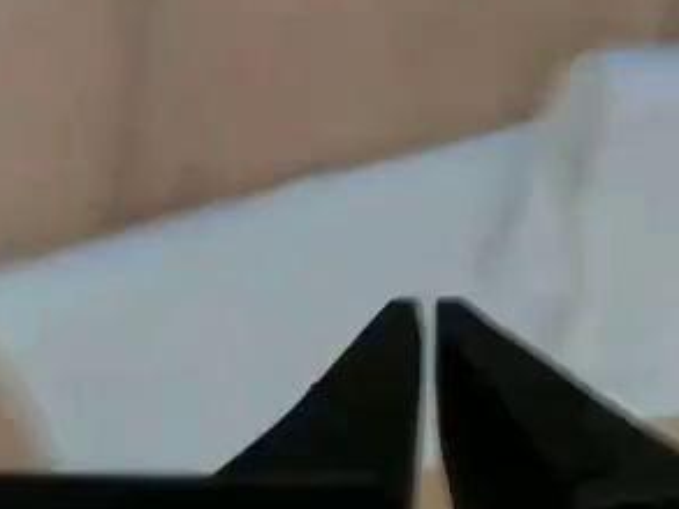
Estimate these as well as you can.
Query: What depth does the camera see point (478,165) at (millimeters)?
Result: Approx. 250mm.
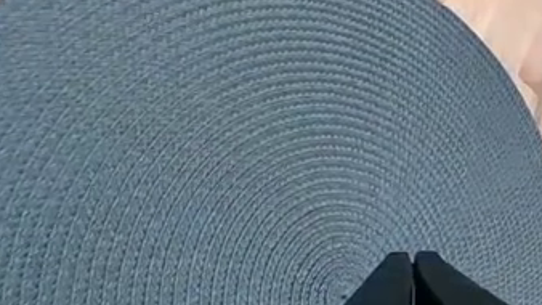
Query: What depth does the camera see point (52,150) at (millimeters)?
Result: Approx. 204mm.
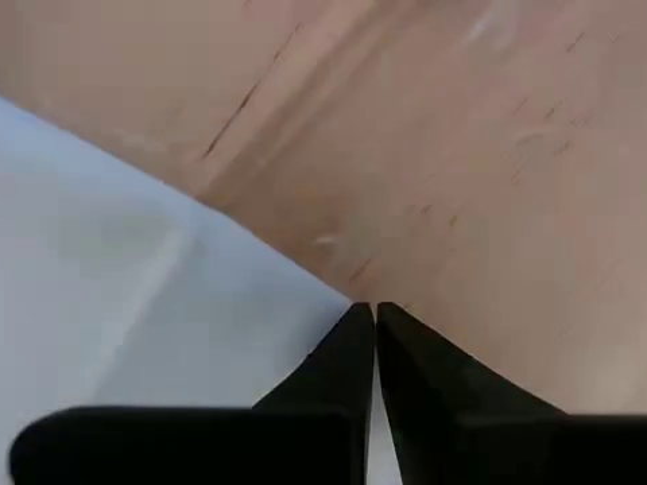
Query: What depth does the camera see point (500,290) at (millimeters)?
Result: Approx. 134mm.
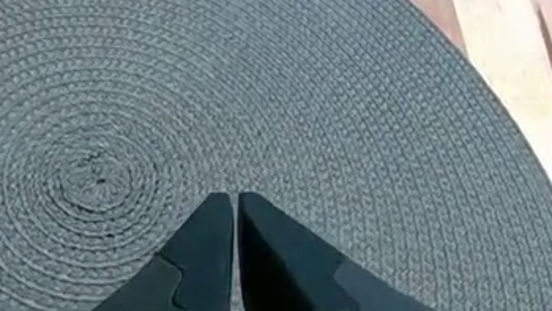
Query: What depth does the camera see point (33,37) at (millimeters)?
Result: Approx. 184mm.
